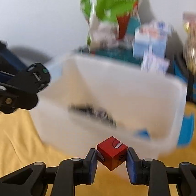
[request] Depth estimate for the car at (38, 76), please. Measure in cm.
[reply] about 15.4 cm
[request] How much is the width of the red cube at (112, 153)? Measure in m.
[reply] about 0.024 m
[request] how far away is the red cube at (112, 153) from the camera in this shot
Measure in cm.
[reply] about 12.5 cm
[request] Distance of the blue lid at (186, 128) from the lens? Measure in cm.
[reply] about 25.9 cm
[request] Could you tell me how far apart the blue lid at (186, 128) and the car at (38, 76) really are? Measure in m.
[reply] about 0.227 m
